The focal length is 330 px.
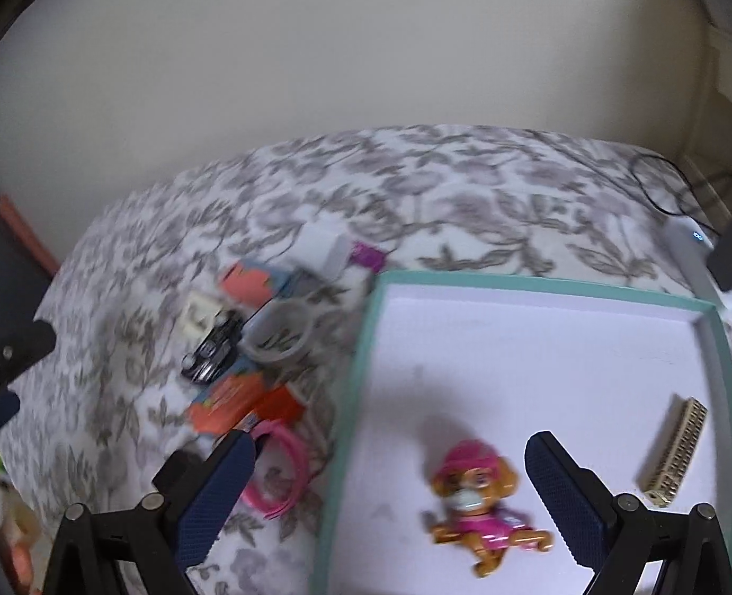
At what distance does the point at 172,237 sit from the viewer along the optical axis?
0.42 metres

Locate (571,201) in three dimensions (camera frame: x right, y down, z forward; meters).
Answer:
(0.212, -0.109, 0.284)

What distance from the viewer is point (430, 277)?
230 millimetres

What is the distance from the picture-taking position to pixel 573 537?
5.5cm

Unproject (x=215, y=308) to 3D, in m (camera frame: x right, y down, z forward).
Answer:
(-0.129, 0.006, 0.260)

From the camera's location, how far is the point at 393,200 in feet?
1.08

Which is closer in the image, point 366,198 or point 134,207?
point 366,198

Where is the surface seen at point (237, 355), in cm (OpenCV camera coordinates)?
(-10.6, 4.5, 25.0)

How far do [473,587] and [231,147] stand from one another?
68.2 centimetres

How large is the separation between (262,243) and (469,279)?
0.22 m

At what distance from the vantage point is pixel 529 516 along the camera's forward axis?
14.1 cm

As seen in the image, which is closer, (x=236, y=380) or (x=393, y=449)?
(x=393, y=449)

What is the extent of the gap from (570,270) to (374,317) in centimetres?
17.1

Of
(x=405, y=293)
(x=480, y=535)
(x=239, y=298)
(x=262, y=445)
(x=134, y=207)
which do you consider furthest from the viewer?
(x=134, y=207)

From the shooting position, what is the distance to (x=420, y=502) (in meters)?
0.16

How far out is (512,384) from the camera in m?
0.19

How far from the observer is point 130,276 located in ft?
1.29

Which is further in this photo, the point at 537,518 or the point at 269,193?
the point at 269,193

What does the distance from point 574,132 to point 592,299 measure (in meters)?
0.35

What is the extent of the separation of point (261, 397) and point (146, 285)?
0.882ft

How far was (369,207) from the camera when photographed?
33.2 cm

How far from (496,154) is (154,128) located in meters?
0.64

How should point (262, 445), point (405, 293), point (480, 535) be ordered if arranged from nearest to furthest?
point (480, 535) < point (262, 445) < point (405, 293)
